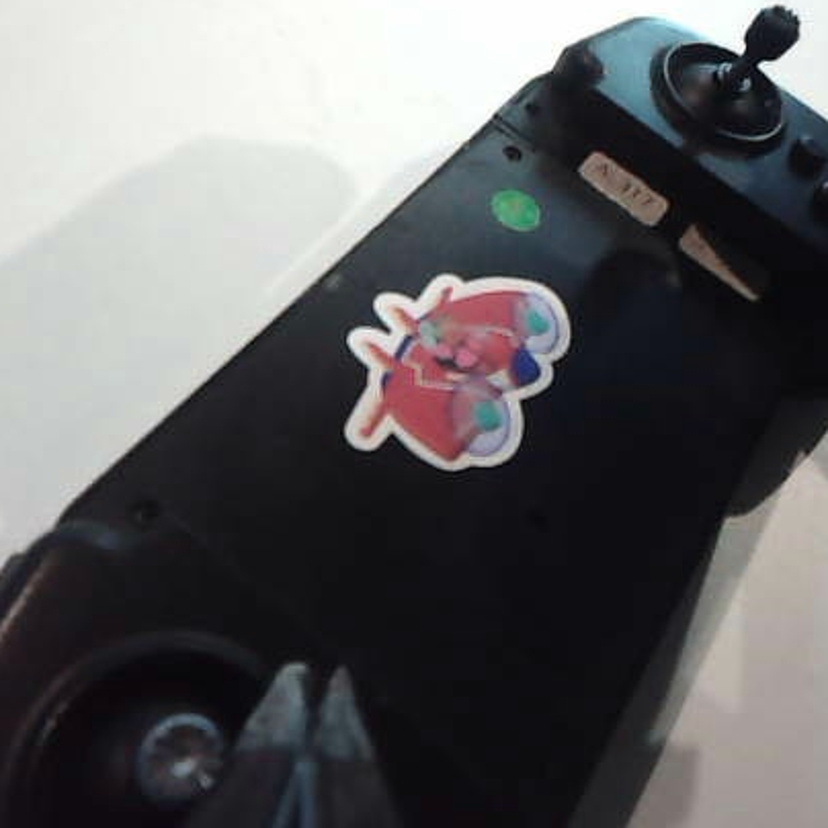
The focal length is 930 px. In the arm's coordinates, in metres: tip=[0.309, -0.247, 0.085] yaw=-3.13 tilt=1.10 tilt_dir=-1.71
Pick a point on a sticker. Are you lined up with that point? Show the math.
Sticker: pixel (466, 347)
Spot straight below the gripper: (232, 783)
Error right in the picture ≈ 0.028 m
Error up in the picture ≈ 0.065 m
Picture right, in the arm's axes = (cos(yaw), sin(yaw)) = (cos(-3.13), sin(-3.13)) = (-1.000, -0.012)
Picture up, in the arm's axes = (-sin(yaw), cos(yaw)) = (0.012, -1.000)
Move = error right · picture right + error up · picture up = 0.028 · (-1.000, -0.012) + 0.065 · (0.012, -1.000) = (-0.027, -0.065) m
Goal = tip + move = (0.309, -0.247) + (-0.027, -0.065) = (0.282, -0.312) m
Distance to move = √((-0.027)² + (-0.065)²) = 0.070 m
Lined up (within 0.02 m)? 0.070 ≥ 0.02, so no
